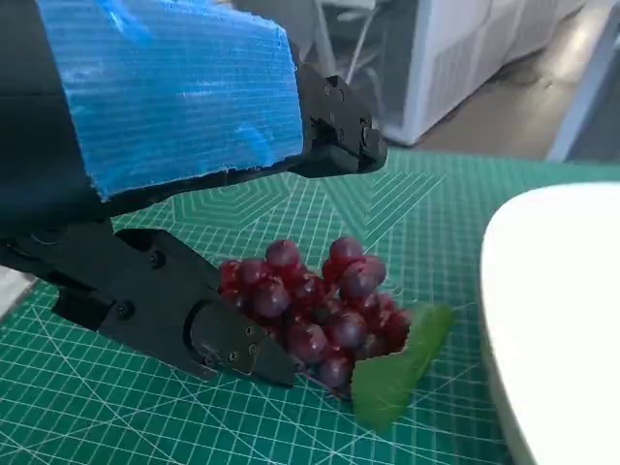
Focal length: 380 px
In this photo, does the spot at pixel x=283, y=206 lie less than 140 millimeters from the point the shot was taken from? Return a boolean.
False
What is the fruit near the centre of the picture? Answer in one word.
Grapes
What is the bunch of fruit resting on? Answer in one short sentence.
The fruit is resting on a green mat with grid lines.
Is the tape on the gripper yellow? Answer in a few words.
No, the tape is blue.
